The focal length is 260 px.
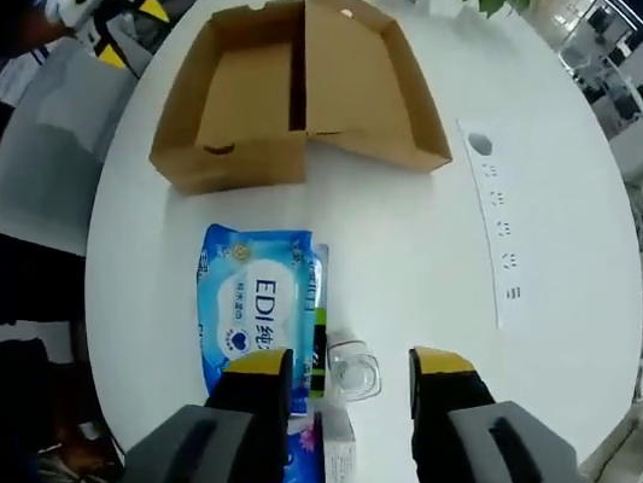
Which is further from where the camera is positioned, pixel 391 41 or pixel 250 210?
pixel 391 41

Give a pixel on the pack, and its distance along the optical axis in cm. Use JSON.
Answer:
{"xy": [253, 303], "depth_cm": 21.7}

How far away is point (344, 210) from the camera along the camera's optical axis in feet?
0.90

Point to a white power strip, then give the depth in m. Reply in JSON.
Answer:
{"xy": [492, 219], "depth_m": 0.270}

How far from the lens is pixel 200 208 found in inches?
10.86

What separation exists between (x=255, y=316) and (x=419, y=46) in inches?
20.06

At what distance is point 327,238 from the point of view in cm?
26.7

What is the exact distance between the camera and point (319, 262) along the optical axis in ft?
0.80

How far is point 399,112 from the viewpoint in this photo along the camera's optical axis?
28.4 cm

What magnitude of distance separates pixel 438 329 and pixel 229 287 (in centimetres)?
21.7

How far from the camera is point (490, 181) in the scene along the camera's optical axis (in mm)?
282

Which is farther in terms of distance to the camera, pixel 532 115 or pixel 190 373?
pixel 532 115

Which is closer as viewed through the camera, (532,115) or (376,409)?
(376,409)

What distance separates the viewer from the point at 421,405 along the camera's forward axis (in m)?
0.07

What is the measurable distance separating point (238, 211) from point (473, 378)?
0.27m

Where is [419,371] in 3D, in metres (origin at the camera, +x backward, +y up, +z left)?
(-0.082, -0.049, -0.036)

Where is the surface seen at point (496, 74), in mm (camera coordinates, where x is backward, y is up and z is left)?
(-339, 343, -343)

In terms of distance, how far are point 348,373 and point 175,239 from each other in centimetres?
24.6

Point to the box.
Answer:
[298, 87]

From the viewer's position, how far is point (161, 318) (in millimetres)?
247
